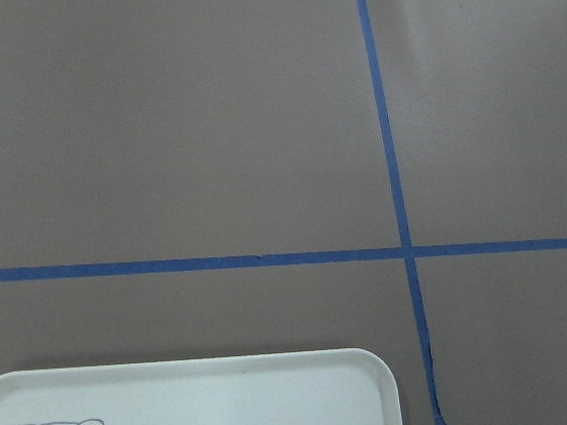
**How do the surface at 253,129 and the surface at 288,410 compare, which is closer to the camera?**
the surface at 288,410

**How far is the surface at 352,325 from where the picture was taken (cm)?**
38.7 cm

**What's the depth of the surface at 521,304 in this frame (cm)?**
41.7 cm

